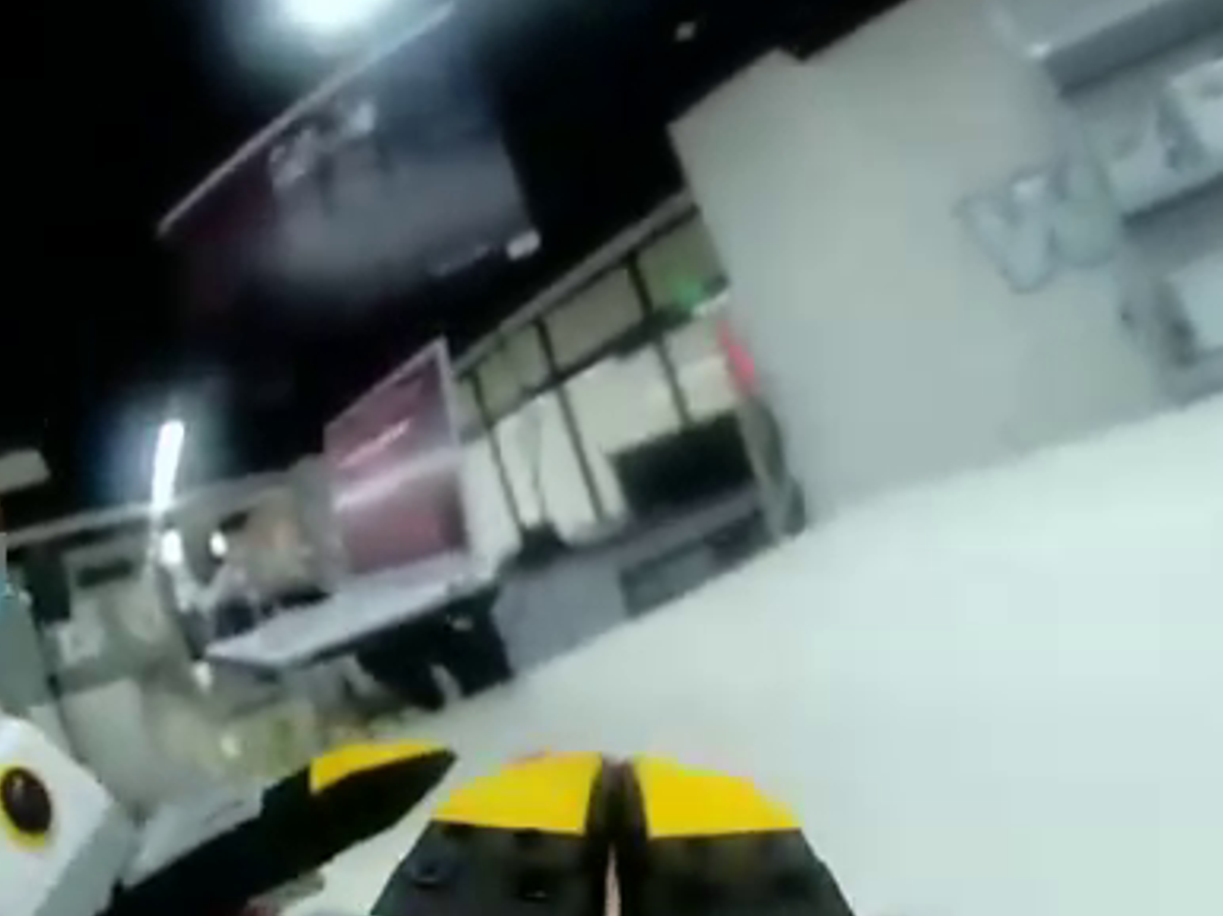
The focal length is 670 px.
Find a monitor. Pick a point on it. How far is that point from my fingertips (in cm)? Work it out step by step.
Where the fingertips would meet: at (654, 722), depth ≈ 12.8 cm
Monitor: at (394, 445), depth ≈ 77.1 cm
Forward = object depth − fingertip depth = 77.1 − 12.8 = 64.3 cm
Right of the fingertips ≈ -25.4 cm
Down from the fingertips ≈ -5.9 cm
Distance = √(forward² + right² + down²) = √(64.3² + (-25.4)² + (-5.9)²) = 69.4 cm
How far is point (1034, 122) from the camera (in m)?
2.04
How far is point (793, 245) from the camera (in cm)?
279.9
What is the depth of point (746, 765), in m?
0.34
